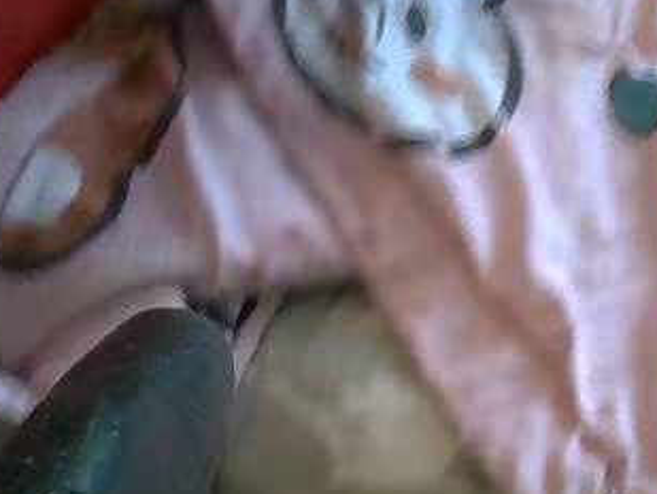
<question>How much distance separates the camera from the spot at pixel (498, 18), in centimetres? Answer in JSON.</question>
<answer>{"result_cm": 54.2}</answer>
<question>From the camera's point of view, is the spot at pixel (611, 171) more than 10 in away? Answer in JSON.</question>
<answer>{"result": true}</answer>
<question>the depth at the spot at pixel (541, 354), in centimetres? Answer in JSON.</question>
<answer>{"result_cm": 41.0}</answer>
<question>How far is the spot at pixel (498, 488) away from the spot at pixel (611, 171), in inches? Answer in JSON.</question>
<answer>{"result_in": 8.0}</answer>
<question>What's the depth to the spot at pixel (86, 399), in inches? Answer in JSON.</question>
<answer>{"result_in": 3.0}</answer>
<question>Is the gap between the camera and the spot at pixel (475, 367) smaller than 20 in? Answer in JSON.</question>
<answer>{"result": true}</answer>
